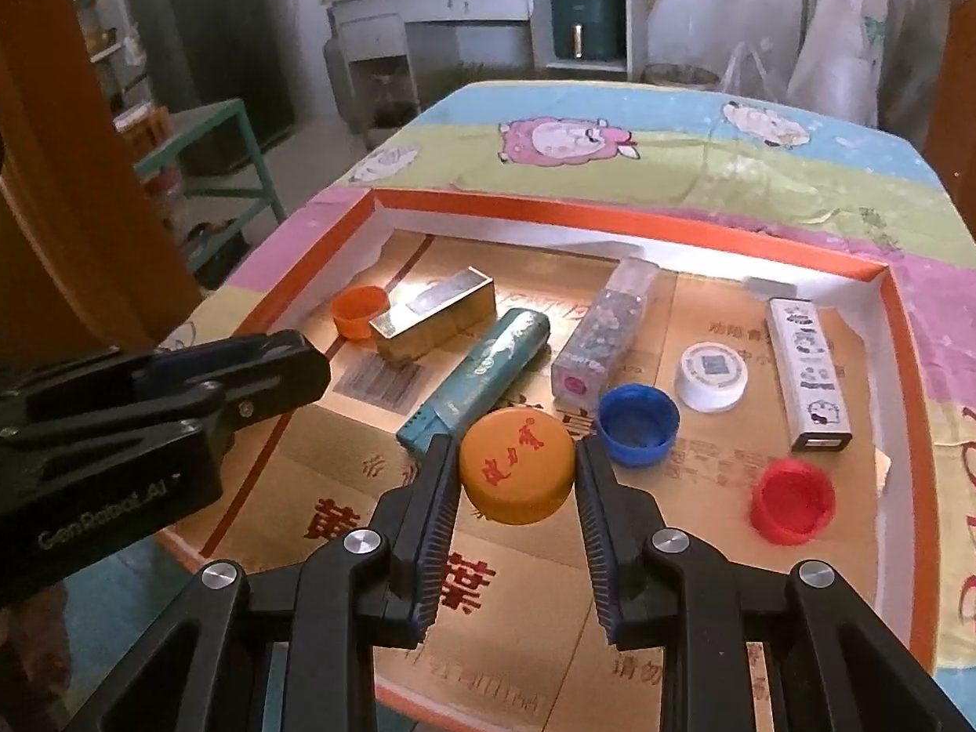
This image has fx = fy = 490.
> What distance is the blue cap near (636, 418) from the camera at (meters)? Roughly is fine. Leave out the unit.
0.18
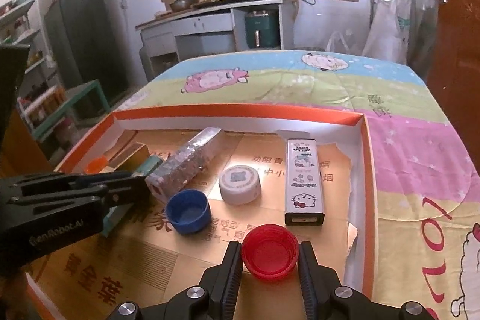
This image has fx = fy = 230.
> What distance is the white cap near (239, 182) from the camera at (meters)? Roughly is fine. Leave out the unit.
0.16
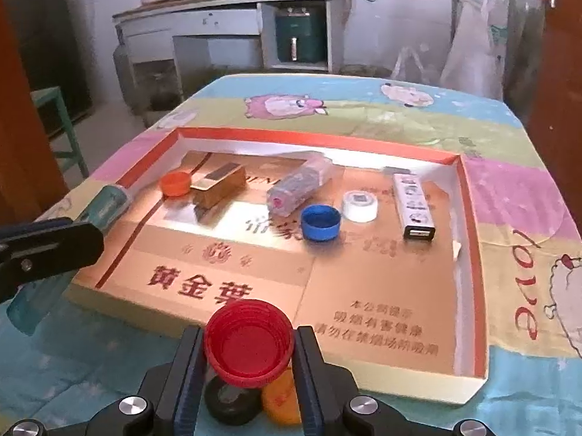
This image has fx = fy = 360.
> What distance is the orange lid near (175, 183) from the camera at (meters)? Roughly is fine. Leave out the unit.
0.33
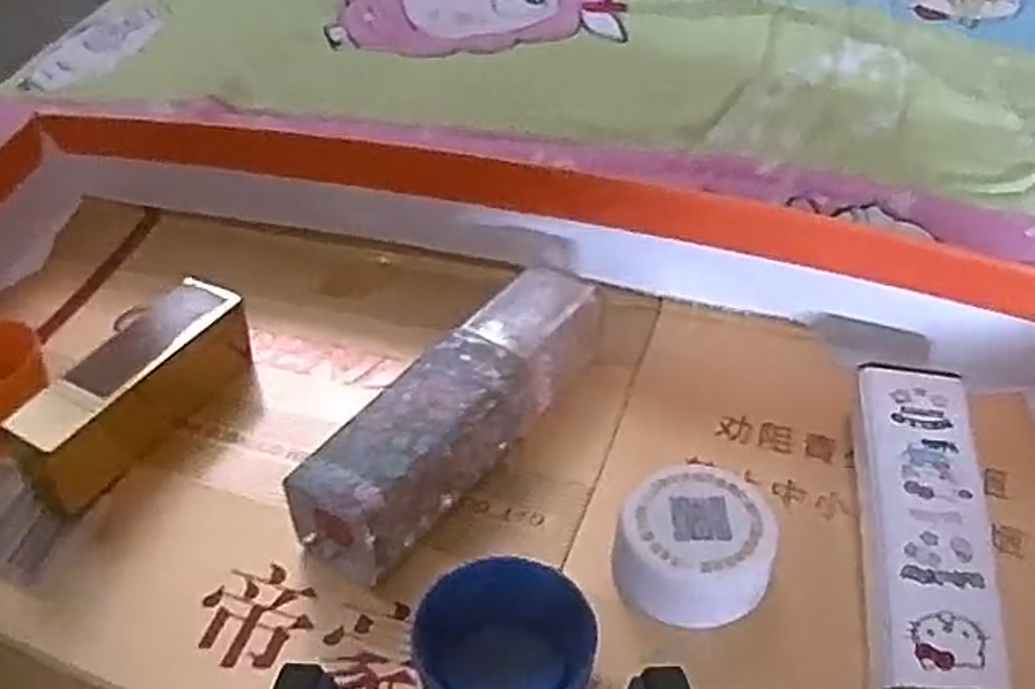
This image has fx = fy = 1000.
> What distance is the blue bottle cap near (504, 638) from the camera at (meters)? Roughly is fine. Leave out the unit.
0.17
